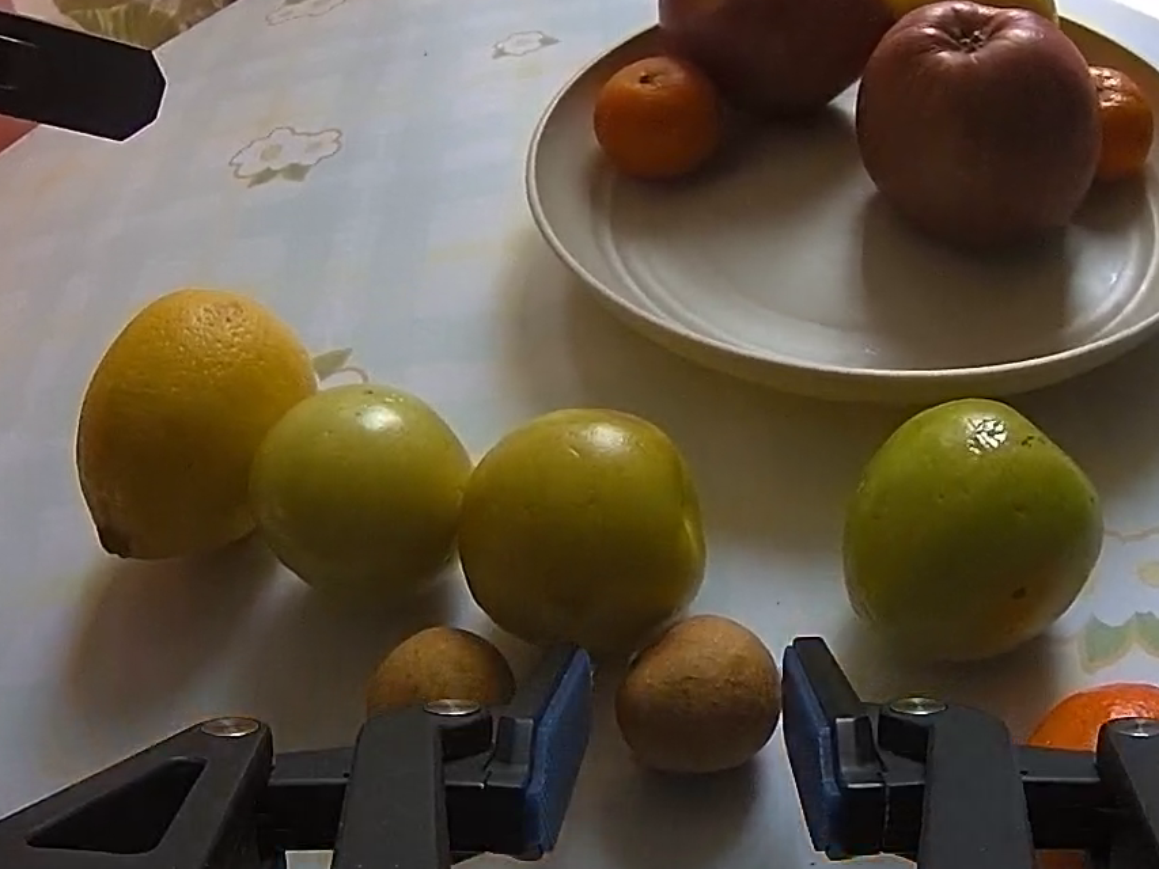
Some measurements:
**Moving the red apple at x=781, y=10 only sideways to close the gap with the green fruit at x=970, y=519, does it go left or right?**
Right.

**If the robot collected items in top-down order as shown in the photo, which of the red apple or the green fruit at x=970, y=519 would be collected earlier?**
The red apple.

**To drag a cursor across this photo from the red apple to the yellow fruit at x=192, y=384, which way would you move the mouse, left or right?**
Left.

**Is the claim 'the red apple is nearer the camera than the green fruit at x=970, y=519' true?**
No.

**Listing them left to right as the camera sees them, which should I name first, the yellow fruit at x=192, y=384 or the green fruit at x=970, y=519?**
The yellow fruit.

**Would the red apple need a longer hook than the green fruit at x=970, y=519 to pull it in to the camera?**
Yes.

